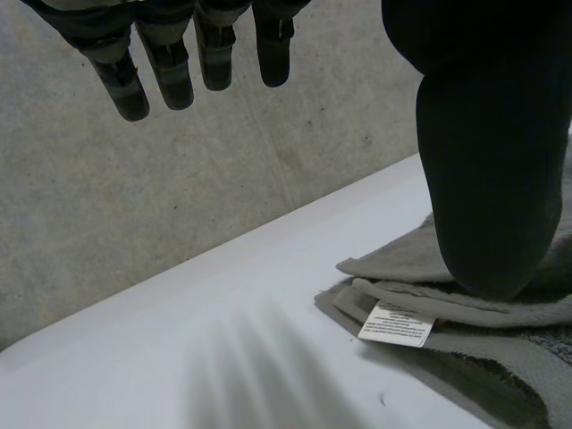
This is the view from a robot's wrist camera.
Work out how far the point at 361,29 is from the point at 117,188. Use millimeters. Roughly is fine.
578 mm
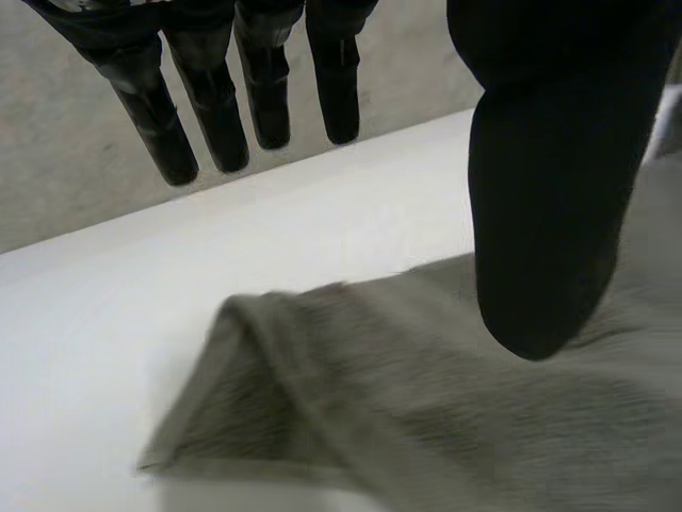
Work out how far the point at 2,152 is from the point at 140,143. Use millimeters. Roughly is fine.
166 mm
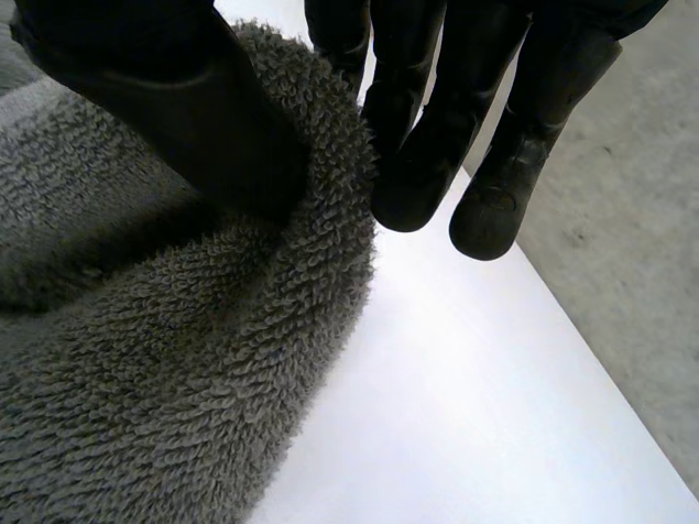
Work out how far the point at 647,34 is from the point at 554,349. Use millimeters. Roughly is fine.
401 mm
